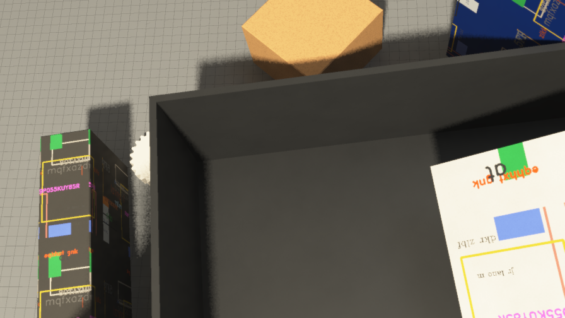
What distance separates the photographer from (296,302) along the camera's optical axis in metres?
0.521

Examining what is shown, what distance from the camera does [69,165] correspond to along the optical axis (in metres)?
0.492

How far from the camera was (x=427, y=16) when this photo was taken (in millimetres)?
595

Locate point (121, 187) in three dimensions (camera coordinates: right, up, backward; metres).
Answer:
(-0.130, -0.023, -0.554)

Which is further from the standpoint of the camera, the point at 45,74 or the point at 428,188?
the point at 45,74

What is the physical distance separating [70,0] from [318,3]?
0.252 m

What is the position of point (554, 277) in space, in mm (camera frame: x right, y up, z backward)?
(158, -69, -401)

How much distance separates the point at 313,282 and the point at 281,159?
0.104m

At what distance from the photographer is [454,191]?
441 millimetres

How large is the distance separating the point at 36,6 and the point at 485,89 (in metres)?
0.419

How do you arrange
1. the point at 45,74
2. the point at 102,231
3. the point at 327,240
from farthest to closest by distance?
1. the point at 45,74
2. the point at 327,240
3. the point at 102,231

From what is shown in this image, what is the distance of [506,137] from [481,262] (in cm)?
15.3

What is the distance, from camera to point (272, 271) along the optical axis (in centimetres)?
53.1

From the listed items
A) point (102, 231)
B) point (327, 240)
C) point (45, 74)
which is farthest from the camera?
point (45, 74)

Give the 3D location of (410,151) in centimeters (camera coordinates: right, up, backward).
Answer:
(10.3, 0.6, -55.1)

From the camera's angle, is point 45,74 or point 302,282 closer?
point 302,282

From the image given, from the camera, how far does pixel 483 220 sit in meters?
0.428

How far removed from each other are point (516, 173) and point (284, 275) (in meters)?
0.197

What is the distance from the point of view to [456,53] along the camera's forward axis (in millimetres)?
565

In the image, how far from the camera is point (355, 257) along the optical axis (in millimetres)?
527

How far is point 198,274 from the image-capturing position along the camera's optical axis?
52.7cm

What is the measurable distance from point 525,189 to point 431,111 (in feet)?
0.389
